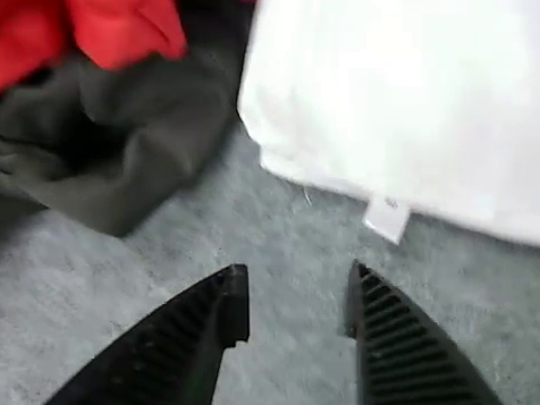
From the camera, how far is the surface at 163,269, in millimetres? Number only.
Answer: 219
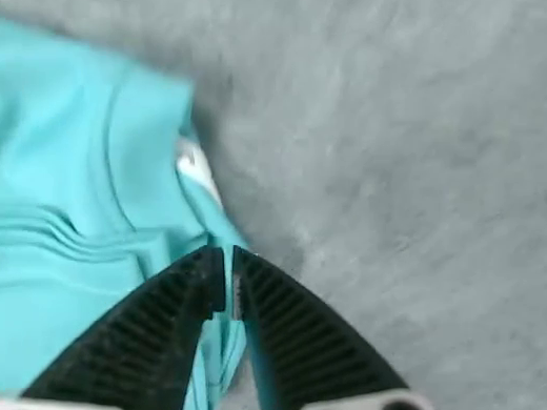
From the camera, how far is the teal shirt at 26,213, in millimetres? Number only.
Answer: 155
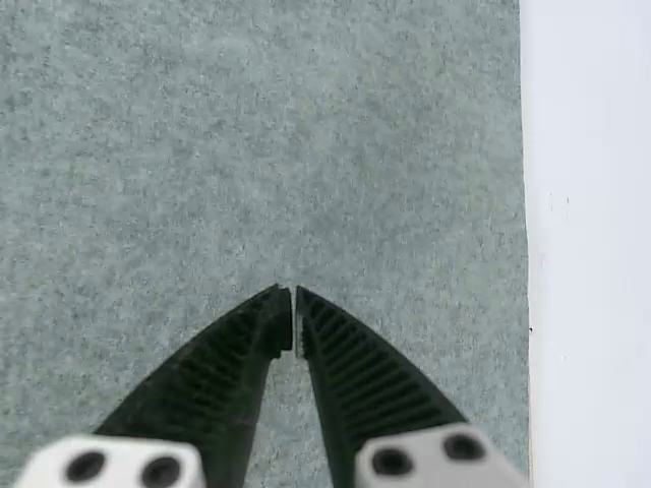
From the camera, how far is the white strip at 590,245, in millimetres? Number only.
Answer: 387
